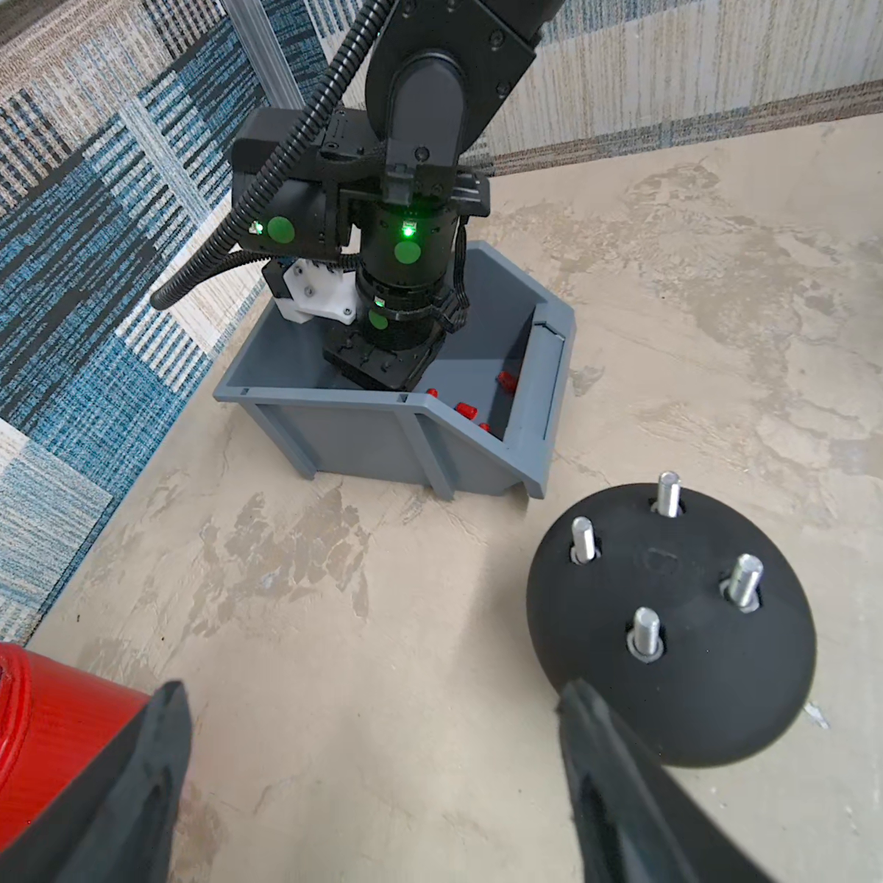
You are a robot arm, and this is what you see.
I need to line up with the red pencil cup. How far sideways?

The left-right offset of the red pencil cup with respect to the end effector is 7.0 inches to the left.

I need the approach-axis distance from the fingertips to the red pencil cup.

Moving straight along its axis, the tool tip reaches the level of the red pencil cup after 4.6 inches.

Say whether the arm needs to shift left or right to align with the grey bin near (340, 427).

To bring the tool in line with the grey bin, nudge it left.

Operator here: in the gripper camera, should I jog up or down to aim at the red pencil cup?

To aim directly at the red pencil cup, the end effector must shift, in its own camera frame, down.

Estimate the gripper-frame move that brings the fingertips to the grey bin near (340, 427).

The fingertips will meet the grey bin near (340, 427) after a gripper-frame move of 1.1 inches to the left, 3.1 inches down and 10.5 inches forward.

